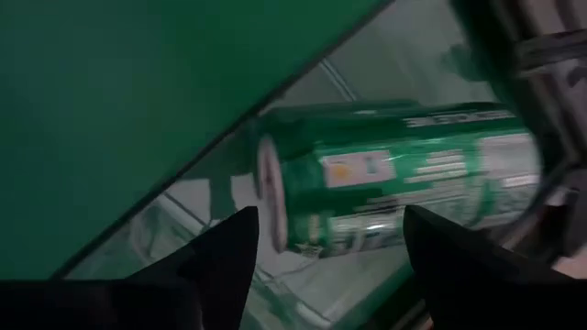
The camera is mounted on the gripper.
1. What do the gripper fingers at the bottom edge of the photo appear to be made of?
Dark plastic or rubber
2. Would you say the spot at (531, 192) lies more than 10 inches from where the camera is?
No.
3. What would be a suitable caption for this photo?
Gripper above a green and white cylindrical object
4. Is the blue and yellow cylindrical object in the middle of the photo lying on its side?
The cylindrical object is lying on its side, but it is green and white rather than blue and yellow.
